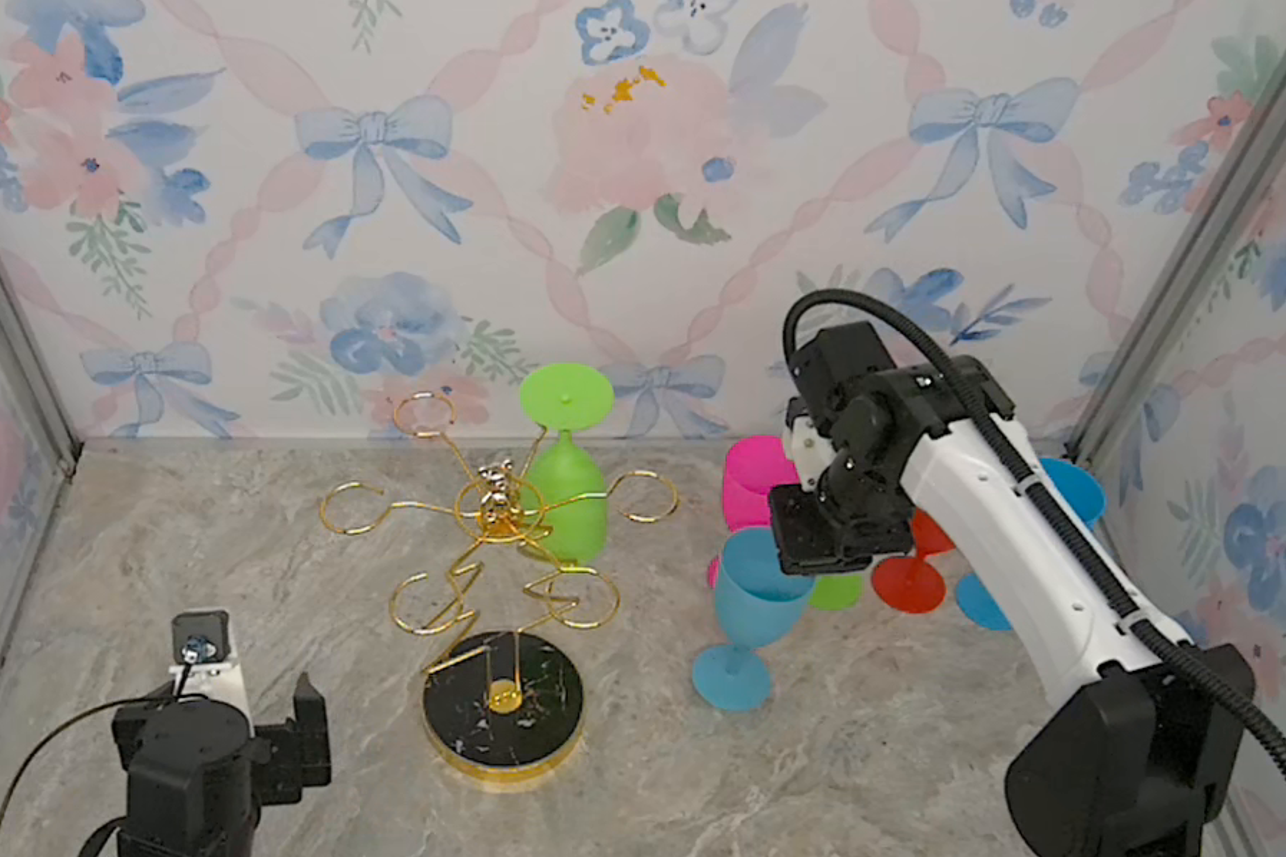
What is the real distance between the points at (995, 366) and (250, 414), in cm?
84.5
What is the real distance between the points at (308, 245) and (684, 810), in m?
0.66
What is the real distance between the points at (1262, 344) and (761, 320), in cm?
45.7
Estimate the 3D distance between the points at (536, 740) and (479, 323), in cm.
45.6
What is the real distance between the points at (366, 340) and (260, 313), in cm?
11.4
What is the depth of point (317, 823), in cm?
94.7
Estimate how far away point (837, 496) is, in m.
0.77
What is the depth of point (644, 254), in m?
1.08
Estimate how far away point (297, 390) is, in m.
1.21
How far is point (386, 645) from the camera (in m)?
1.06
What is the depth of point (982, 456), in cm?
62.7
